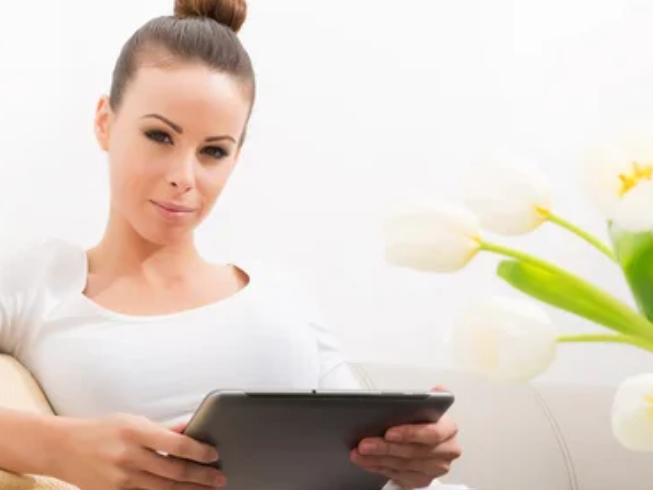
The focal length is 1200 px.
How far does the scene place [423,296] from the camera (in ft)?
6.84

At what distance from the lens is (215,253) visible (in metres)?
1.90

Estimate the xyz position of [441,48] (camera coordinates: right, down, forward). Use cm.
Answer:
(20, -34, 213)

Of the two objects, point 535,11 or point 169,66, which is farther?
point 535,11

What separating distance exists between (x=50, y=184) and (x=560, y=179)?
3.02 feet

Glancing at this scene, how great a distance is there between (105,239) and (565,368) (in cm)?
102

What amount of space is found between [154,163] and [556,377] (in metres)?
1.03

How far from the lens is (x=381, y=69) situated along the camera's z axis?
2084mm

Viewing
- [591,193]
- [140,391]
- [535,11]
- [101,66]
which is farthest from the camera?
[535,11]

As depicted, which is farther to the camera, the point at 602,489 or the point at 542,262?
the point at 602,489

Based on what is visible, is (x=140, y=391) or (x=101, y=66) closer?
(x=140, y=391)

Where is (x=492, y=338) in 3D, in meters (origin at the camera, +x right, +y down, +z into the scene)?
(0.10, 0.06, 0.72)

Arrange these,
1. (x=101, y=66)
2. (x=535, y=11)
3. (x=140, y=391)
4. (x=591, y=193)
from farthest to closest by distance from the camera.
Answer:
(x=535, y=11), (x=101, y=66), (x=140, y=391), (x=591, y=193)

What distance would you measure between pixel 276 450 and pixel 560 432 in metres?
0.90

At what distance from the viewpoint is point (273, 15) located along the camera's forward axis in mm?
1997

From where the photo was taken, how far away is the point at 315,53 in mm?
2030

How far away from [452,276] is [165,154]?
2.54 feet

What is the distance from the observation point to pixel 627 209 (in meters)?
0.68

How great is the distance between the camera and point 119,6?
185 centimetres

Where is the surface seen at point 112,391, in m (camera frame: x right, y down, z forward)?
(-0.25, 0.17, 1.39)

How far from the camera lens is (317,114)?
2.03 m

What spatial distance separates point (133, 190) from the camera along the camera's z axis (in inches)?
59.4

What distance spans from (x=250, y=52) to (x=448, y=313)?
0.56 meters
